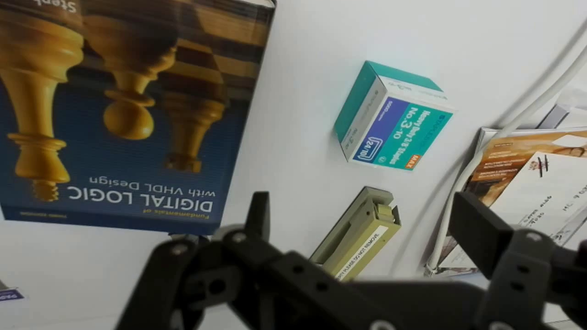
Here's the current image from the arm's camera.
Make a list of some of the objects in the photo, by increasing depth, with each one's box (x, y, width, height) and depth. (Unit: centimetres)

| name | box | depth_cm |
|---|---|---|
| teal staple box | [335, 61, 119, 109] | 27.0 |
| white handwritten paper | [440, 152, 147, 116] | 43.8 |

